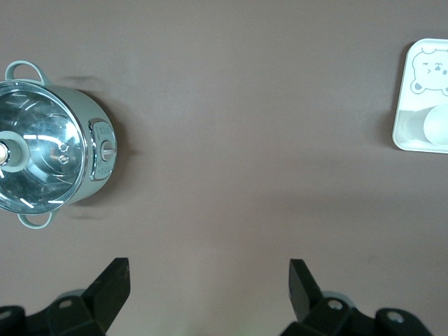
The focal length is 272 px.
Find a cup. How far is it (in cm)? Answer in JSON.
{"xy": [437, 126], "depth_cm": 48.3}
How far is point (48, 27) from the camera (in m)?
0.576
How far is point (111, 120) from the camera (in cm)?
60.2
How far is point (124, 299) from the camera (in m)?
0.146
